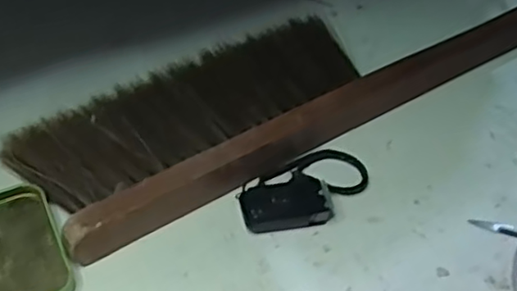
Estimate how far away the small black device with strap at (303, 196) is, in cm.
35.0
